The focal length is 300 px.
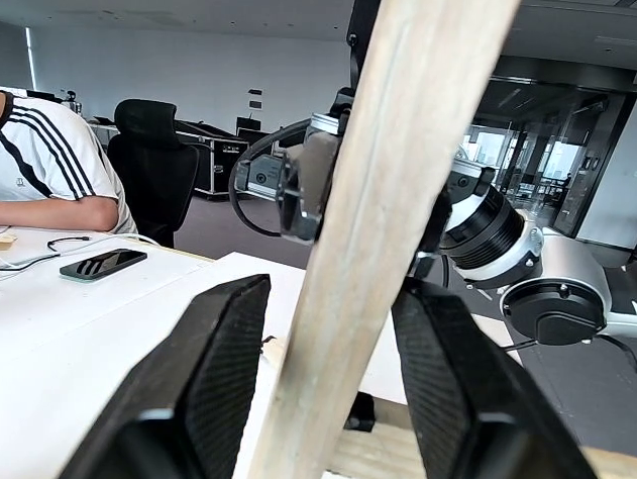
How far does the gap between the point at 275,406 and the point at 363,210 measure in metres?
0.07

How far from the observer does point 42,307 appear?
0.52m

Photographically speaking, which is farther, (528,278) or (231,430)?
(528,278)

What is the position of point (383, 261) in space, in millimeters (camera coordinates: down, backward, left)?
(6, -79, -17)

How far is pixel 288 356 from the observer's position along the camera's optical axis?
90mm

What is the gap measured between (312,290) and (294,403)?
0.04 metres

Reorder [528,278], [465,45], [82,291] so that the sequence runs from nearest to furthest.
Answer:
[465,45] < [528,278] < [82,291]

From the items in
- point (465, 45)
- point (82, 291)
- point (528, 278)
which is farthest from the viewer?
point (82, 291)

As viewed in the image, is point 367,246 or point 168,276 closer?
point 367,246

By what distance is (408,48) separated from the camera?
66mm

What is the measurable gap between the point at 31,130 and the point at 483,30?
3.841ft

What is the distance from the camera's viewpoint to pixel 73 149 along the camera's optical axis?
2.872 ft

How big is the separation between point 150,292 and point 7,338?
0.684 feet

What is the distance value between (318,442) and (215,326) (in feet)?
0.18

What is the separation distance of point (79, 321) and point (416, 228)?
1.971ft

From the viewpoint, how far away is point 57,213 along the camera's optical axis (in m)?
0.83

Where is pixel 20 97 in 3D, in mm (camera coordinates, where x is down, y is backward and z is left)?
(-405, -913, 853)

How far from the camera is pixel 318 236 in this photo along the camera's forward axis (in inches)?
3.30

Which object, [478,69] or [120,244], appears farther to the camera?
[120,244]

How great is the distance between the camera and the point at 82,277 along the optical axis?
2.013 ft

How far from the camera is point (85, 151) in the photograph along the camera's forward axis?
892 mm

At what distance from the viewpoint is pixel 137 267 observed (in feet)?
2.29

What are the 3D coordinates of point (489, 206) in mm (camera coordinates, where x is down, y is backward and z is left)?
(-25, -234, -130)
